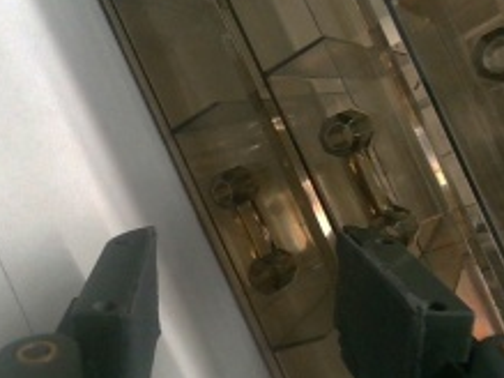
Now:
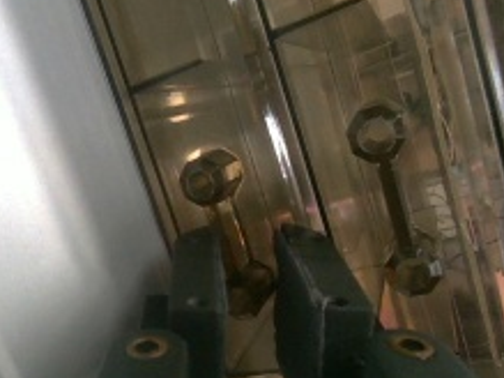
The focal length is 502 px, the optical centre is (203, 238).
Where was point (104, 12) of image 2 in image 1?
[148, 79]
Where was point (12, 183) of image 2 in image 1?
[87, 202]
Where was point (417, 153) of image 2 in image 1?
[383, 146]
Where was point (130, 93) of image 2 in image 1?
[172, 134]
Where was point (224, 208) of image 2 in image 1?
[244, 209]
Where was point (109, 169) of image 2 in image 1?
[160, 191]
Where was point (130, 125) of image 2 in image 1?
[175, 158]
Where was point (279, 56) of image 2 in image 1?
[272, 90]
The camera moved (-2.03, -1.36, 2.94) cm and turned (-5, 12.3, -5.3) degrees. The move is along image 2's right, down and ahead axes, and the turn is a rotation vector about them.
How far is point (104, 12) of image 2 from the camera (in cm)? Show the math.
Same point in image 1: (148, 79)
Lens distortion: small
Without the rotation = (148, 79) rotated by (5, -12.3, 5.3) degrees = (49, 10)
Parallax in x = 49 - 104 = -55 px
Pixels from centre = 49 - 203 = -154 px
Depth = (focal length * move right - pixels from centre * move ahead) / parallax = (502 * (-2.03) - (-154) * 2.94) / (-55) = (-1019.06 - (-452.76)) / (-55) = -566.3 / (-55) = 10.3 cm
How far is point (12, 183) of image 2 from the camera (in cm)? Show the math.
Same point in image 1: (87, 202)
Lens distortion: small
Without the rotation = (87, 202) rotated by (5, -12.3, 5.3) degrees = (-30, 136)
Parallax in y = 136 - 183 = -47 px
Pixels from centre = 136 - 238 = -102 px
Depth = (focal length * move down - pixels from centre * move ahead) / parallax = (502 * (-1.36) - (-102) * 2.94) / (-47) = (-682.72 - (-299.88)) / (-47) = -382.84 / (-47) = 8.1 cm
